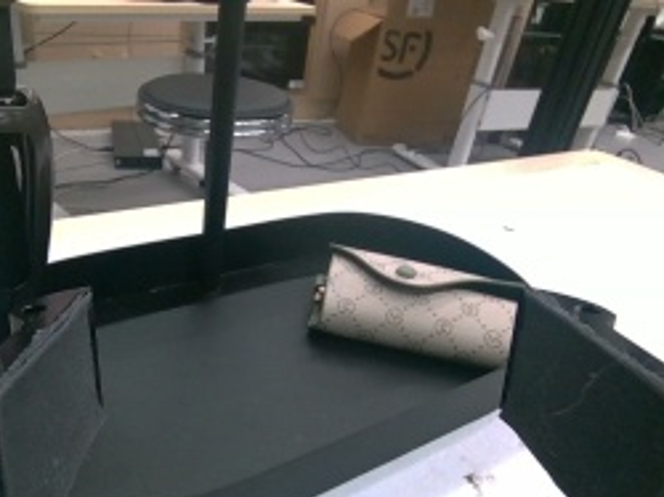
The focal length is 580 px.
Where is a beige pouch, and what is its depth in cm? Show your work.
Position in the image: (415, 304)
Edges: (406, 348), (426, 263)
Span in the image = √((426 - 406)² + (348 - 263)²) = 87 px
Actual span ≈ 4.7 cm
Distance = focal length · actual span / span in the image = 580 · 4.7 / 87 = 31.3 cm
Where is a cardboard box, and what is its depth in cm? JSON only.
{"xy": [405, 59], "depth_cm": 243.9}
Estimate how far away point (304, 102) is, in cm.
281.9
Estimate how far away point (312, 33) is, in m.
2.652
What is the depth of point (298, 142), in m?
2.567
